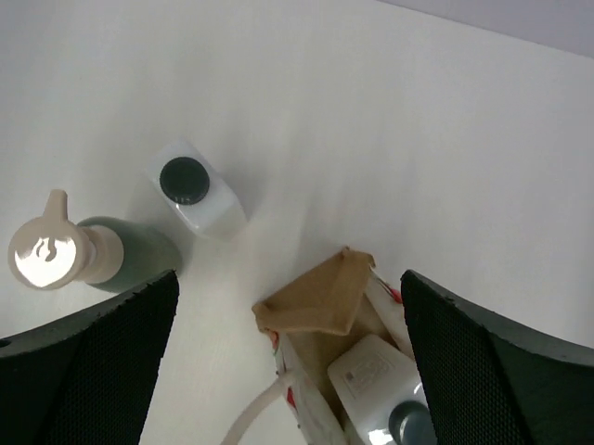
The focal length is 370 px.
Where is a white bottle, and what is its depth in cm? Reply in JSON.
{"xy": [184, 178], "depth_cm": 27.2}
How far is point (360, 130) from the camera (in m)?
0.471
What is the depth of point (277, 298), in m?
0.428
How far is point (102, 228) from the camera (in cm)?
29.0
